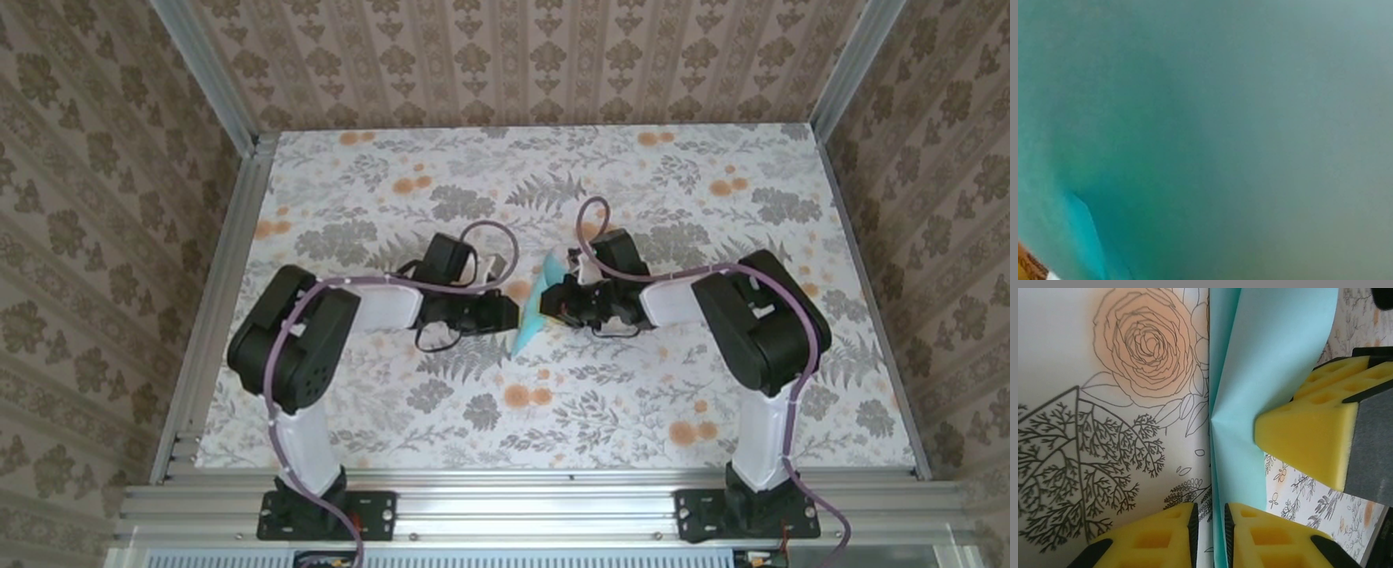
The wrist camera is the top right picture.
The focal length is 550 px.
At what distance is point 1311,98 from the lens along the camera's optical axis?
67 millimetres

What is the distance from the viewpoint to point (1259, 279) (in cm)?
7.9

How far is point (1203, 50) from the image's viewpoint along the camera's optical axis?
0.240ft

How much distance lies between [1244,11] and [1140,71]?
0.73 inches

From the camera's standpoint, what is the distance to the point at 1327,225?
70 millimetres

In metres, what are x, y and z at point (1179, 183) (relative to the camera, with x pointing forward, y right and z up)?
(0.082, -0.004, -0.006)

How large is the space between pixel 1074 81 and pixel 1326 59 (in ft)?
0.123

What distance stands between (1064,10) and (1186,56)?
0.020 meters

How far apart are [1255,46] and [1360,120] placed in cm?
1.5

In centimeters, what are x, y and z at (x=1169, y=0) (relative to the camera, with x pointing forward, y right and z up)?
(7.3, -0.5, 1.9)

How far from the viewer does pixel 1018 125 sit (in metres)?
0.083

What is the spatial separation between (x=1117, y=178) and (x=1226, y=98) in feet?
0.078

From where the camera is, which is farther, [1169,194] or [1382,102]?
[1169,194]

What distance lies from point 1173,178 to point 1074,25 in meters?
0.027

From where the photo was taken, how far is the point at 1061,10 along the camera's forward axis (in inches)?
3.07

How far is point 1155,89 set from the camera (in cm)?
7.9

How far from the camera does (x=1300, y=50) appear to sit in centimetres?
6.6

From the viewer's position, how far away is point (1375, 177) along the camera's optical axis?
0.065 metres

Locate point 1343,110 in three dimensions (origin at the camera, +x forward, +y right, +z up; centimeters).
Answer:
(6.5, 1.5, 0.3)
